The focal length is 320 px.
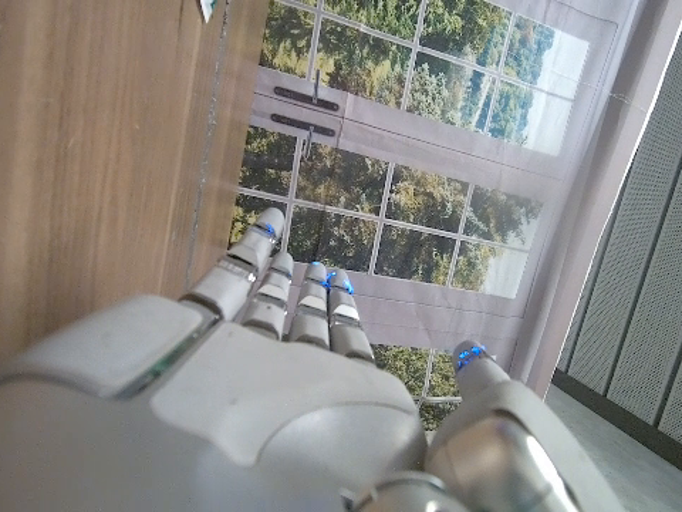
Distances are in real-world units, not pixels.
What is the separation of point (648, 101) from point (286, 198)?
2.808 feet

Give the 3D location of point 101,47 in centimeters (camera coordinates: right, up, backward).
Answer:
(-12.1, 9.8, -17.5)

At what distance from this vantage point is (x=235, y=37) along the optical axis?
0.42 m

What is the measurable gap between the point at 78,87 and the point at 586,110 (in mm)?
919

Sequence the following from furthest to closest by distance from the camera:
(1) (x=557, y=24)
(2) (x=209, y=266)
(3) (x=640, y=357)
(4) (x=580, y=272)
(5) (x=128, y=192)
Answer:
(3) (x=640, y=357) > (4) (x=580, y=272) > (1) (x=557, y=24) > (2) (x=209, y=266) > (5) (x=128, y=192)

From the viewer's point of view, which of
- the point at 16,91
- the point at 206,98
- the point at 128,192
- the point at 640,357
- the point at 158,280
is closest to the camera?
the point at 16,91

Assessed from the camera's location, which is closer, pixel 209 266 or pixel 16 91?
pixel 16 91

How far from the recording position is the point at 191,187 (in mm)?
355

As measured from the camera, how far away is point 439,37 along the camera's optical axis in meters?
0.65

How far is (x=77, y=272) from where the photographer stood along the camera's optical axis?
18.8cm

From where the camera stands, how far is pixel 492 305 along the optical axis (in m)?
0.77

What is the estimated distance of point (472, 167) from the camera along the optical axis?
0.70 metres

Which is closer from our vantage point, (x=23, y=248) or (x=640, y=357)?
(x=23, y=248)

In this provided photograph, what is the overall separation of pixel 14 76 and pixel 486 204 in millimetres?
756

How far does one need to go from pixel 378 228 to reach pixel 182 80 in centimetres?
47.6

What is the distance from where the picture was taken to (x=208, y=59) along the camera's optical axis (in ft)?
1.10

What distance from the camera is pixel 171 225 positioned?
12.59 inches

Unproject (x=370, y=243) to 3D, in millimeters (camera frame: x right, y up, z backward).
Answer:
(67, 24, -702)

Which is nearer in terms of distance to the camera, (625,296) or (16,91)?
(16,91)

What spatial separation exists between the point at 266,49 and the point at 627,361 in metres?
1.60

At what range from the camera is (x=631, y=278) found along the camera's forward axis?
4.065ft

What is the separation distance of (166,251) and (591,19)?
934 millimetres

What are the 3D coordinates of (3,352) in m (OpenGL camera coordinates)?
(-0.145, -0.039, -0.147)
